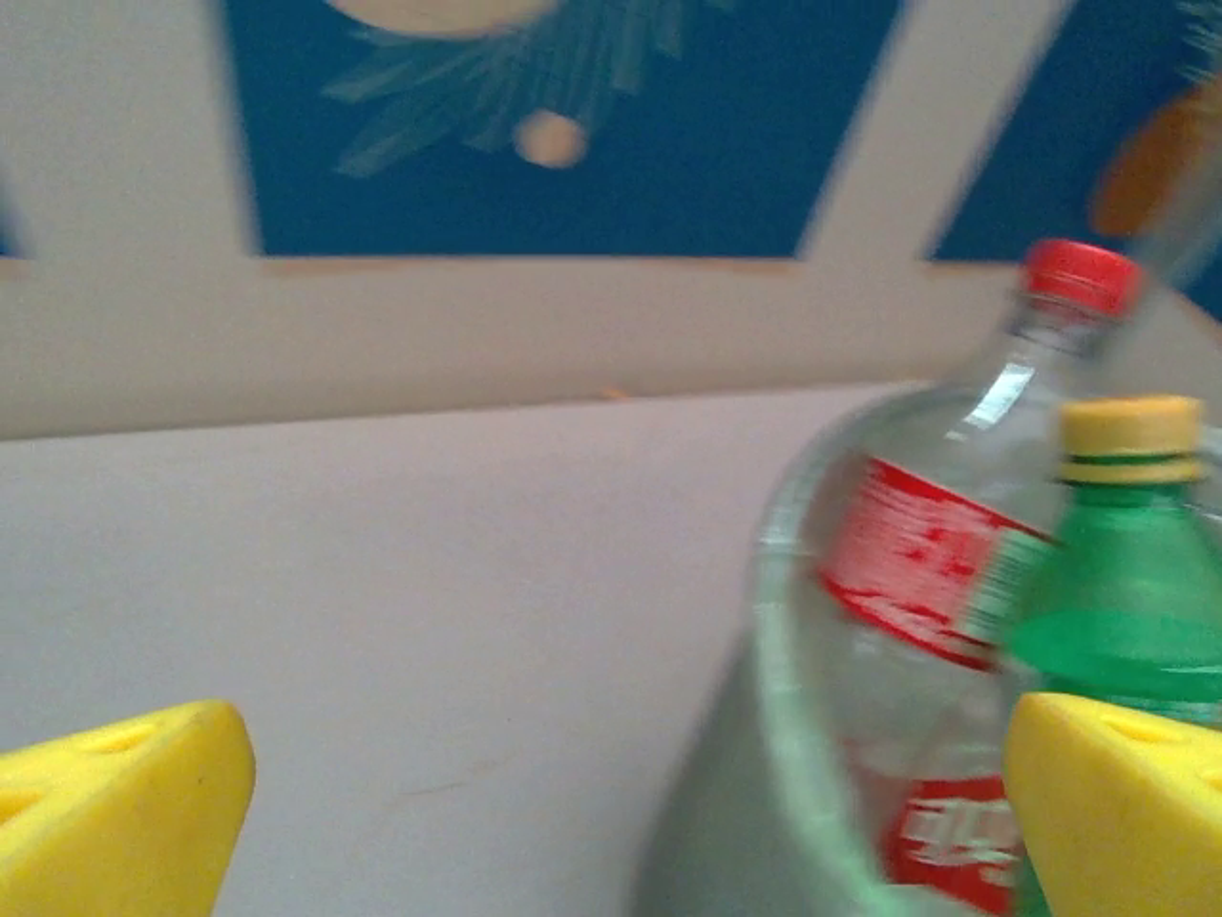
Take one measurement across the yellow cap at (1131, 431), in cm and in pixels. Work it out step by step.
True span ≈ 2.0 cm
Opposite edges: (1131, 398), (1131, 482)
Apparent span = 482 − 398 = 84 px
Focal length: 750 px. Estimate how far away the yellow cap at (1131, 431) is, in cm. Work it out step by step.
Distance from the camera = focal length × true span ÷ apparent span = 750 × 2.0 ÷ 84 = 17.9 cm
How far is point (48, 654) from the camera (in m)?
0.411
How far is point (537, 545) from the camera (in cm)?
52.9
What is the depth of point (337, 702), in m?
0.426
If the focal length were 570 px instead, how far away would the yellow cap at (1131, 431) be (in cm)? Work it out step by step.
Distance from the camera = focal length × true span ÷ apparent span = 570 × 2.0 ÷ 84 = 13.6 cm
